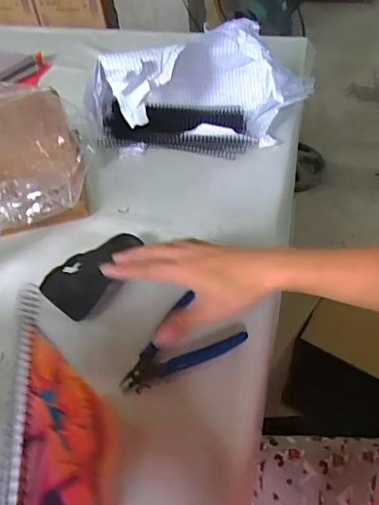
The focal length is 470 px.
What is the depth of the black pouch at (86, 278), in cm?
52.8
